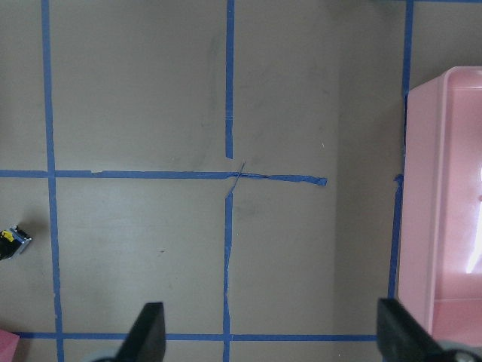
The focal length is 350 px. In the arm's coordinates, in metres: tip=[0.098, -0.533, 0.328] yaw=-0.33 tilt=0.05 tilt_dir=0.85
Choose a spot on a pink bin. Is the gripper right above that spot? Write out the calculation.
Pink bin: at (449, 307)
Going straight down, the gripper lands at: (248, 210)
Gap right in the picture ≈ 0.278 m
Gap up in the picture ≈ -0.144 m
Picture right, in the arm's axes = (cos(yaw), sin(yaw)) = (cos(-0.33), sin(-0.33)) = (0.946, -0.324)
Picture up, in the arm's axes = (-sin(yaw), cos(yaw)) = (0.324, 0.946)
Move = gap right × picture right + gap up × picture up = 0.278 × (0.946, -0.324) + (-0.144) × (0.324, 0.946) = (0.216, -0.226) m
Target = tip + move = (0.098, -0.533) + (0.216, -0.226) = (0.314, -0.759) m
Length of the move = √(0.216² + (-0.226)²) = 0.313 m
Lined up (within 0.02 m)? 0.313 ≥ 0.02, so no
